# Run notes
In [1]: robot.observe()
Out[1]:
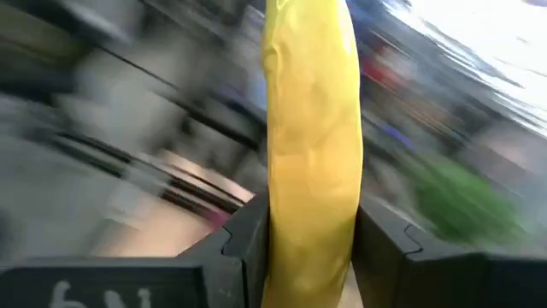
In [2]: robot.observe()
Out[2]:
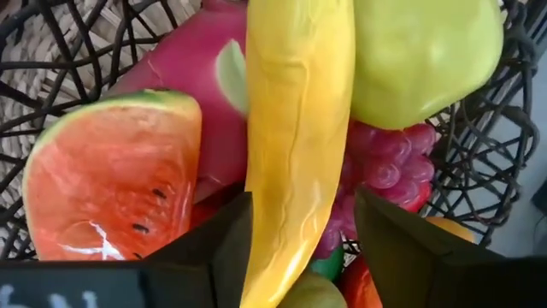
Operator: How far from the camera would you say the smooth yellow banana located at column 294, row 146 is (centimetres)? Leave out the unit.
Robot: 9.8
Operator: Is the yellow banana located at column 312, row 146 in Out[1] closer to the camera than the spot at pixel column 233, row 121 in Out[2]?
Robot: yes
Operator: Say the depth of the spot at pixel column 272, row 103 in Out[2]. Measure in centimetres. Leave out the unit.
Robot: 9.6
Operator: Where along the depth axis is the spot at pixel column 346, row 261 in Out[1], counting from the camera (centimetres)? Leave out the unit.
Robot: 9.0
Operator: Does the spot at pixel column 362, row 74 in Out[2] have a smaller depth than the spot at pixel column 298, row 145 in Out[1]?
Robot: no
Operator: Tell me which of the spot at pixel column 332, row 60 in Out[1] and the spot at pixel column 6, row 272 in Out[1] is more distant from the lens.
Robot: spot at pixel column 332, row 60 in Out[1]
